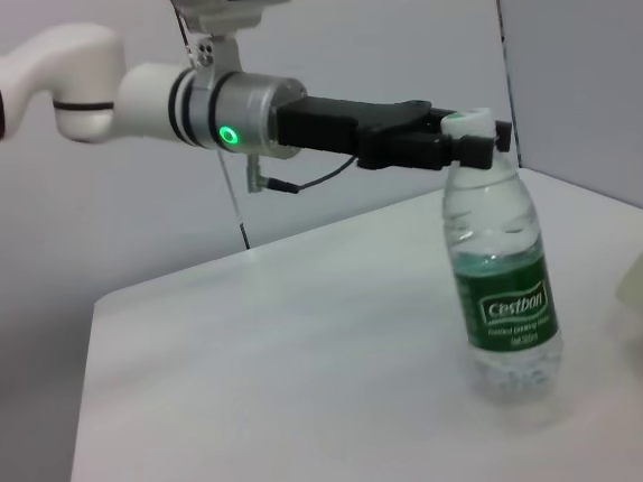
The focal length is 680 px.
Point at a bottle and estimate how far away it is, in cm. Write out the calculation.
Pixel: (494, 242)
Opposite edges: (457, 286), (545, 269)
Apparent size = sqrt((545 - 457)**2 + (286 - 269)**2) = 90 px
Real size ~ 5.7 cm
Depth = focal length * real size / apparent size = 680 * 5.7 / 90 = 43.1 cm
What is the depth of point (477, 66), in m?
0.912
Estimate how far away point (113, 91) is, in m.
0.487
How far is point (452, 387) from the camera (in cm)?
51.1
